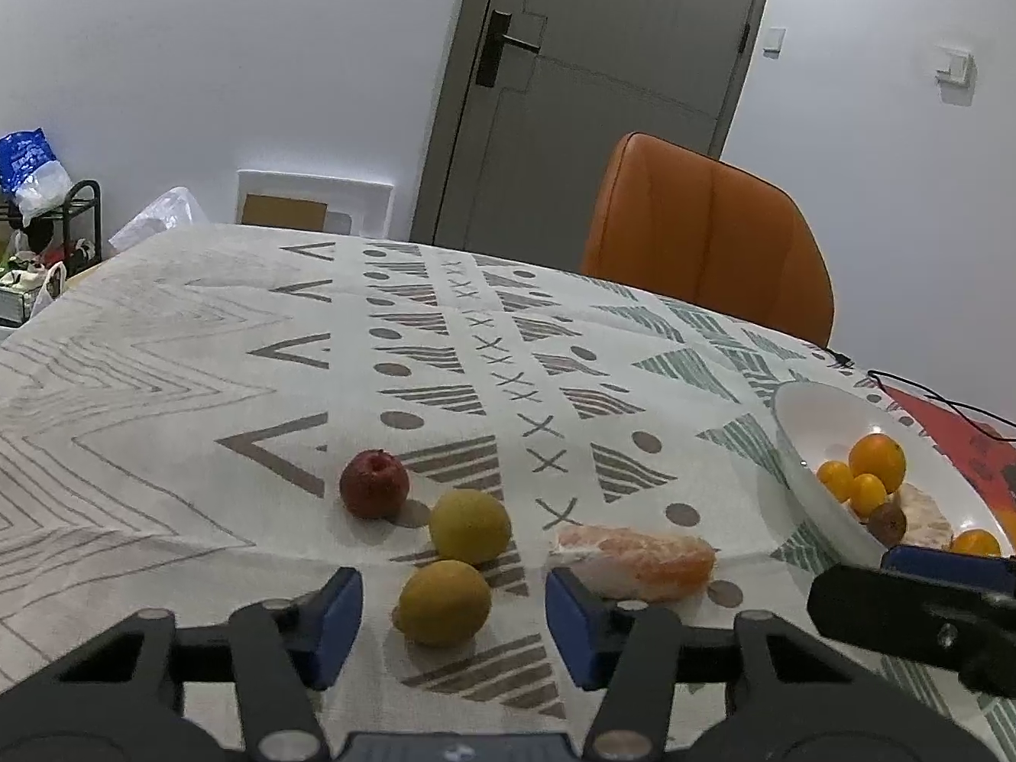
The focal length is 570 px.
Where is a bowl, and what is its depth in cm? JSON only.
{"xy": [820, 422], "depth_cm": 31.1}
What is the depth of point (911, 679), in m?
0.177
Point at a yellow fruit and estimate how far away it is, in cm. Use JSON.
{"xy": [880, 456], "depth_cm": 27.7}
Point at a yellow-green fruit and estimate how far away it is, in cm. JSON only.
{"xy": [443, 608], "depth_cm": 15.7}
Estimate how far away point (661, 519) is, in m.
0.236
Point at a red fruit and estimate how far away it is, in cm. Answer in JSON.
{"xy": [375, 484], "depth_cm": 19.4}
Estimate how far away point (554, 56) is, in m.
1.312
